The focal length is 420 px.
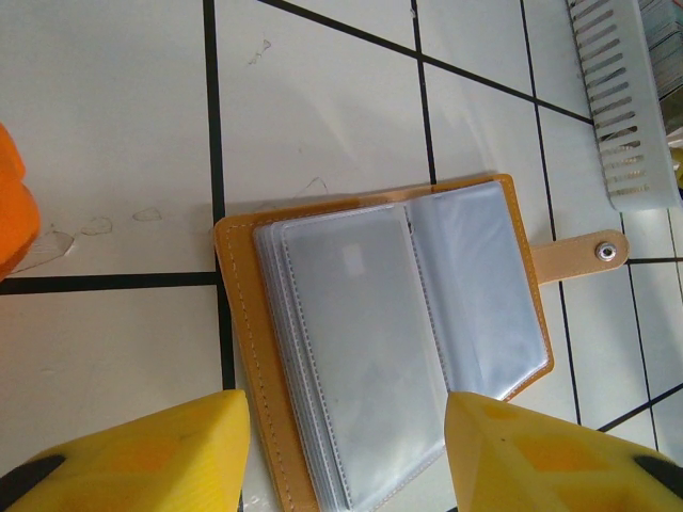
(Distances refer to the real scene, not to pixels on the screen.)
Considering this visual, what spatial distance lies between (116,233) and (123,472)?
7.1 centimetres

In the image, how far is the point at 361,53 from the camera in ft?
0.573

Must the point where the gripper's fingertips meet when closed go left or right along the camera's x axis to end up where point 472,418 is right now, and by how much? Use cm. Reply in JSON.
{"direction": "right", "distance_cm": 2.3}

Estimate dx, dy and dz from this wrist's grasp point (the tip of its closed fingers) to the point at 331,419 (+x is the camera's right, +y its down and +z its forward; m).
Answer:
(-0.004, 0.015, 0.036)

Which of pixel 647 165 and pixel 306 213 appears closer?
pixel 306 213

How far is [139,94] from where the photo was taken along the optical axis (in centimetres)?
12.1

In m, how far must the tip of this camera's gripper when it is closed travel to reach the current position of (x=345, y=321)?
0.047

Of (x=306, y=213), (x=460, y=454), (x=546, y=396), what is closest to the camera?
(x=460, y=454)

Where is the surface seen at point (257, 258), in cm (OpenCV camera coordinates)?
(-2.5, 0.0, 12.8)

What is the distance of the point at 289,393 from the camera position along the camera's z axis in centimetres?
12.8

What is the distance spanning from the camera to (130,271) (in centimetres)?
11.4

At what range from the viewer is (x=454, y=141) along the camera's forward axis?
7.98 inches

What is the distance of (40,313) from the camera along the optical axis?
102 mm

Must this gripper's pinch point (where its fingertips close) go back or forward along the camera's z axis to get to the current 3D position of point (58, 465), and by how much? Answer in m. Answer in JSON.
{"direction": "back", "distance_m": 0.032}

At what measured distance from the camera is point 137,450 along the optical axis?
71 mm

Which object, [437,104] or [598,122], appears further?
[598,122]

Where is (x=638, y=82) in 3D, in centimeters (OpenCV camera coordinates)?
(18.8, -11.1, 26.3)

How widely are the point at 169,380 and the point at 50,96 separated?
81mm

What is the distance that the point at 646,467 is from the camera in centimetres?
6.1

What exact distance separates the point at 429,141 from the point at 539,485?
160mm

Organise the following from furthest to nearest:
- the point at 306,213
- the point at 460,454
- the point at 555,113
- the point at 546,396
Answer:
the point at 555,113, the point at 546,396, the point at 306,213, the point at 460,454

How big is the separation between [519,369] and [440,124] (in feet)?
0.394

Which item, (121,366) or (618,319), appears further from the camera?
(618,319)

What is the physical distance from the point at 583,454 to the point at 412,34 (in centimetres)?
18.7

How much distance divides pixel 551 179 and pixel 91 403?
0.836 ft

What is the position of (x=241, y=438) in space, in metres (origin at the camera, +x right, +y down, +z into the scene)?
(-0.021, 0.038, 0.089)

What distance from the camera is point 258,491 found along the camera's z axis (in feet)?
0.416
